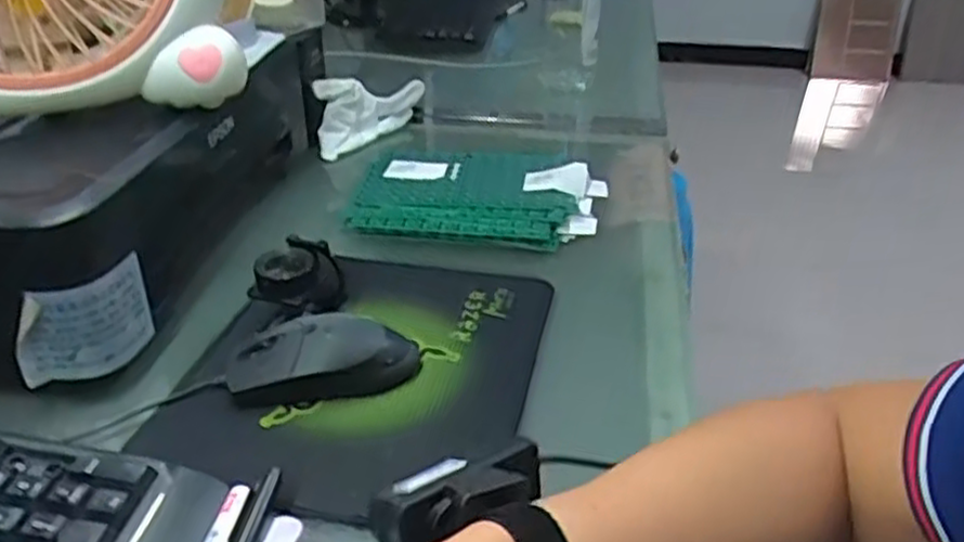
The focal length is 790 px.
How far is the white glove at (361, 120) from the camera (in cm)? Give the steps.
Opposite edges: (312, 90), (425, 90)
Actual size ≈ 12.0 cm
Size in pixels = 425 - 312 = 113 px
Distance from the camera = focal length × actual size / size in pixels = 790 × 12.0 / 113 = 83.9 cm
